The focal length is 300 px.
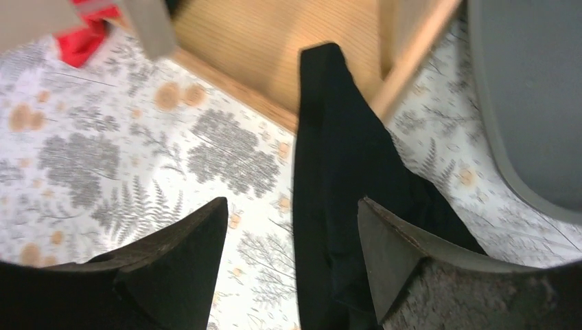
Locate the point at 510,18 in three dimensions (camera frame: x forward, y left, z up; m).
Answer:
(0.280, -0.206, 0.142)

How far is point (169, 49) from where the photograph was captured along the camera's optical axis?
0.172 metres

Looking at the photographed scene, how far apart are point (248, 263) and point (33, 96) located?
44.3cm

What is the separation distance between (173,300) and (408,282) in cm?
6.7

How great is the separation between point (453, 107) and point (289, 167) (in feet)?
0.571

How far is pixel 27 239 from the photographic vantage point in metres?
0.424

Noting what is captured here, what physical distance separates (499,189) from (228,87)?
0.274 metres

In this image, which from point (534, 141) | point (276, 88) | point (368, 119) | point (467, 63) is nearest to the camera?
point (368, 119)

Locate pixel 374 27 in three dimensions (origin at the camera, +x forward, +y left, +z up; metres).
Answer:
(0.315, -0.086, 0.150)

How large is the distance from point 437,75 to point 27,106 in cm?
58.8

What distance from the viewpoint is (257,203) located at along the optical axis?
33.0 centimetres

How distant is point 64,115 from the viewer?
437 millimetres

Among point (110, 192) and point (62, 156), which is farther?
point (62, 156)

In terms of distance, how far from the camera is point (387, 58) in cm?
25.3

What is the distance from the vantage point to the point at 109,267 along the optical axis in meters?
0.062

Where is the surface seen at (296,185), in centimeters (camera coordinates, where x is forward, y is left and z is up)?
(27.7, -0.2, -1.6)

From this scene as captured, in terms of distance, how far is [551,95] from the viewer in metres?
0.261

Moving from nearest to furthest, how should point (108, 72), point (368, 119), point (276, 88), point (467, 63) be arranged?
point (368, 119), point (467, 63), point (276, 88), point (108, 72)

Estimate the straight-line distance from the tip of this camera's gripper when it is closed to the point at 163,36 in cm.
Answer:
11.7

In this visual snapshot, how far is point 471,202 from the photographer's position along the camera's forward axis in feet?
0.888

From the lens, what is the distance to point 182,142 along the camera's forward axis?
37.0 cm

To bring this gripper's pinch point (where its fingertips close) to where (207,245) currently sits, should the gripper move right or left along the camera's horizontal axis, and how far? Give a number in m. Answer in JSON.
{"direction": "left", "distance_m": 0.033}

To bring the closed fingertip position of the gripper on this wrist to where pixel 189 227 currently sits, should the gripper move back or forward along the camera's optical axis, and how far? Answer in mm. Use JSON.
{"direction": "back", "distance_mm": 48}

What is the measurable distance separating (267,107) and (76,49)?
33.5 cm

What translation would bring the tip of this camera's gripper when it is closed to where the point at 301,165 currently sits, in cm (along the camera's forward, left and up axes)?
(11.9, -0.8, 2.0)

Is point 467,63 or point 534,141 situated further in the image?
point 467,63
